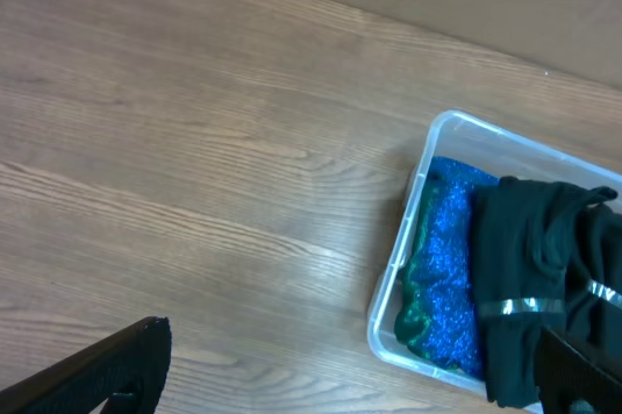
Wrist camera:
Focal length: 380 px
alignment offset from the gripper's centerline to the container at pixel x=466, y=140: right: 5 in, down: 2 in
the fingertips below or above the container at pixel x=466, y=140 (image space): below
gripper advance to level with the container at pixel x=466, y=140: 15 in
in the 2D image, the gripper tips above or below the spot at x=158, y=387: above
